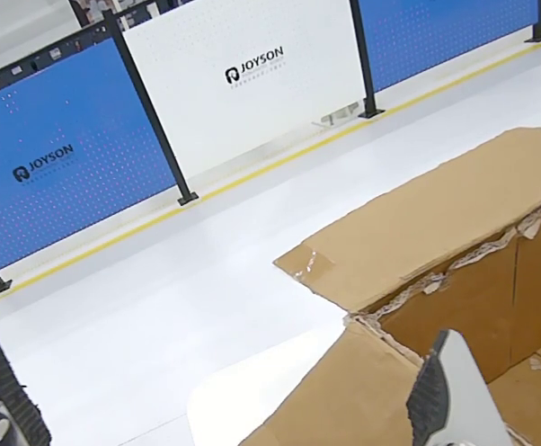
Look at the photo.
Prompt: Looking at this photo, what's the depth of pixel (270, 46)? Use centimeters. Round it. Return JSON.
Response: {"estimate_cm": 287}

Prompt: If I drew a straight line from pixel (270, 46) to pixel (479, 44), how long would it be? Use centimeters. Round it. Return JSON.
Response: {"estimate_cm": 153}

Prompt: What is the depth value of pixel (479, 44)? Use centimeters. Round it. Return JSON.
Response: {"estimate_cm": 338}

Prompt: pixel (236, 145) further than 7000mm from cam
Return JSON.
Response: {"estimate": false}

